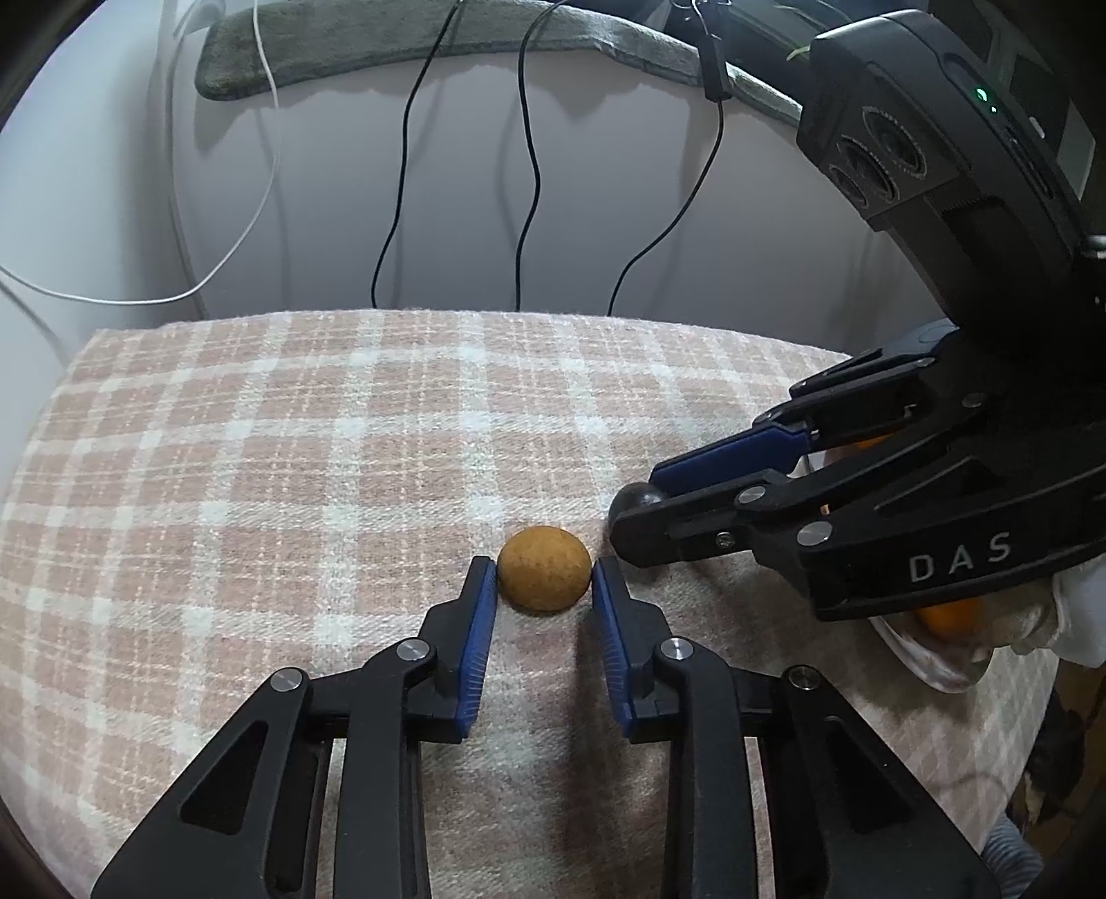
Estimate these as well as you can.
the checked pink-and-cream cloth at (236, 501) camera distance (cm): 11.9
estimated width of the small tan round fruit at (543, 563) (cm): 2.6
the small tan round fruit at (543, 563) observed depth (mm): 112
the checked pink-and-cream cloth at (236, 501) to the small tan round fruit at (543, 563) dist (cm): 10.8
